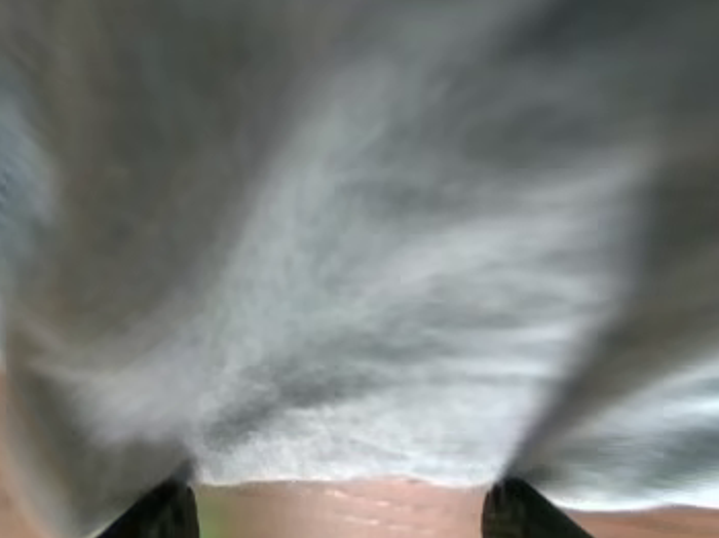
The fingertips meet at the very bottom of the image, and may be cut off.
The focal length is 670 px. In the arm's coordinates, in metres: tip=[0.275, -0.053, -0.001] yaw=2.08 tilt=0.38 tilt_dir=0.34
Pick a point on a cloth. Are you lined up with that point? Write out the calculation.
Cloth: pixel (442, 194)
Where the gripper would land: (339, 445)
Gap right in the image ≈ 0.009 m
Gap up in the image ≈ 0.051 m
Image right, in the arm's axes = (cos(yaw), sin(yaw)) = (cos(2.08), sin(2.08)) = (-0.487, 0.873)
Image up, in the arm's axes = (-sin(yaw), cos(yaw)) = (-0.873, -0.487)
Move = gap right × image right + gap up × image up = 0.009 × (-0.487, 0.873) + 0.051 × (-0.873, -0.487) = (-0.049, -0.017) m
Target = tip + move = (0.275, -0.053) + (-0.049, -0.017) = (0.226, -0.070) m
Length of the move = √((-0.049)² + (-0.017)²) = 0.052 m
Lined up (within 0.02 m)? 0.052 ≥ 0.02, so no
